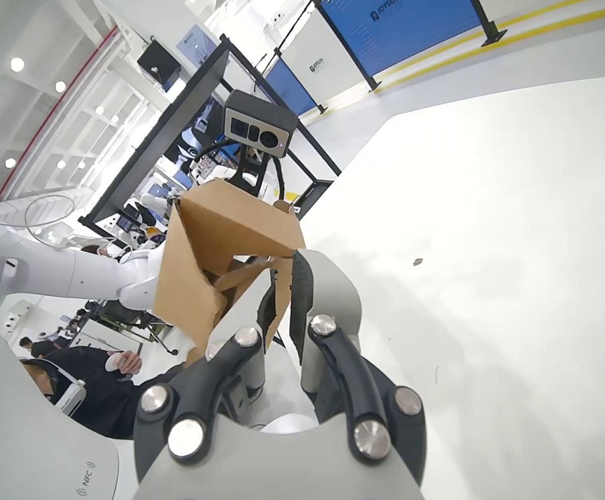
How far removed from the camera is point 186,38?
2.95 meters

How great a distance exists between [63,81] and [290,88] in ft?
11.36

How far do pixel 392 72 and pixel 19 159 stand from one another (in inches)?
212.31

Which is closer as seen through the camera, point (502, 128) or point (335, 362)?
point (335, 362)

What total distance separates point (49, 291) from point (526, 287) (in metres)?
0.64

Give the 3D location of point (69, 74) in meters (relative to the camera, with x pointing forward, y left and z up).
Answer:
(3.384, 3.501, 2.643)

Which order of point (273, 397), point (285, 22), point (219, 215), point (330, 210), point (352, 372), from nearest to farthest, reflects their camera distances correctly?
point (352, 372), point (219, 215), point (330, 210), point (273, 397), point (285, 22)

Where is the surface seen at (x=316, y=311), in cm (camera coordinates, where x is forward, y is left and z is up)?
(8.6, -0.5, -2.2)

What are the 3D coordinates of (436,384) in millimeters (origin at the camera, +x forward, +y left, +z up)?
(255, -137, -139)

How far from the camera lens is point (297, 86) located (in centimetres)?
406.2

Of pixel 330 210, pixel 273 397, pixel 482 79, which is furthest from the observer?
pixel 482 79

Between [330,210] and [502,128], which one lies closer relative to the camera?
[502,128]

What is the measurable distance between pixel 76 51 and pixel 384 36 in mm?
4202

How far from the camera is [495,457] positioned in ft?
0.63

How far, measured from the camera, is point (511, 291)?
258mm

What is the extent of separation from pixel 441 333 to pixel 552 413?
11.1 centimetres

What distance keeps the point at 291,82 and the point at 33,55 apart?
11.397 feet

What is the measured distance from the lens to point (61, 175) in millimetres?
4077

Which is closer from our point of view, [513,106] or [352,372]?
[352,372]

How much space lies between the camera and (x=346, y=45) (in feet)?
9.63

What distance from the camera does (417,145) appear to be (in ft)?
1.76

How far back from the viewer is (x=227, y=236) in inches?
5.99

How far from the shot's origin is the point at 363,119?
2785 mm
